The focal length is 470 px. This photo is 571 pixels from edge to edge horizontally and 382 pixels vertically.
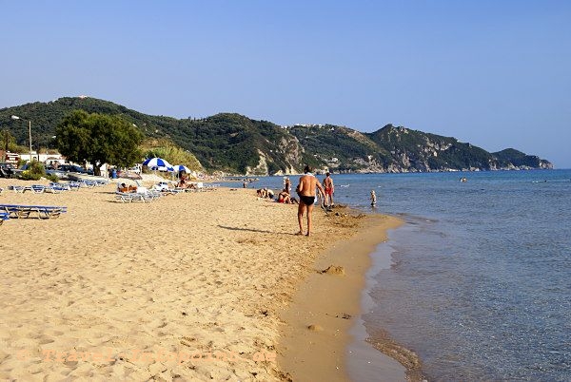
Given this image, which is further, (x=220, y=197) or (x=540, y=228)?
(x=220, y=197)

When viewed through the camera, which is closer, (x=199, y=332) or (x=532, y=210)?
(x=199, y=332)

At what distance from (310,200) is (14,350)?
32.6 feet

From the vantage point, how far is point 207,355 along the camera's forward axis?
15.1ft

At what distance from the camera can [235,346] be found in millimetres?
5012

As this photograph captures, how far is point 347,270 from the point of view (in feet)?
33.9

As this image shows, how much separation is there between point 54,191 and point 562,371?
94.0ft

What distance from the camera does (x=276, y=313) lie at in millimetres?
6633

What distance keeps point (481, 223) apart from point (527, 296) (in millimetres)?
12915

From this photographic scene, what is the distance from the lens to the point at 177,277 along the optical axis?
780 cm

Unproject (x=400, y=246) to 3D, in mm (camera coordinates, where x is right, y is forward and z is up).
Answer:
(3474, 14297, -1686)

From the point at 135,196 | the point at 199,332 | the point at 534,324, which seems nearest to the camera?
the point at 199,332

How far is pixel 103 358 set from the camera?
414 cm

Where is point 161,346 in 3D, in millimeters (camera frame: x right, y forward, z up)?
(-1223, 4648, -1532)

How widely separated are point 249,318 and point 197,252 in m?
4.43

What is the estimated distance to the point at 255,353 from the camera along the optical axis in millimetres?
4957

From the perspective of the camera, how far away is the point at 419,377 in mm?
5043

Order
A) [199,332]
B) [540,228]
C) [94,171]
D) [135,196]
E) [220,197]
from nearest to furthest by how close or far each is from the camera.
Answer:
1. [199,332]
2. [540,228]
3. [135,196]
4. [220,197]
5. [94,171]

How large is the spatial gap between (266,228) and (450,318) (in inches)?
356

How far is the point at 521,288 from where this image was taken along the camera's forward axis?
29.2 ft

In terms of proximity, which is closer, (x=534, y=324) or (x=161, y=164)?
(x=534, y=324)

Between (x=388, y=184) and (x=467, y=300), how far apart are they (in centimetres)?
6785

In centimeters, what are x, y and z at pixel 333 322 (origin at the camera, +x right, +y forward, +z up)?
(69, 676, -189)
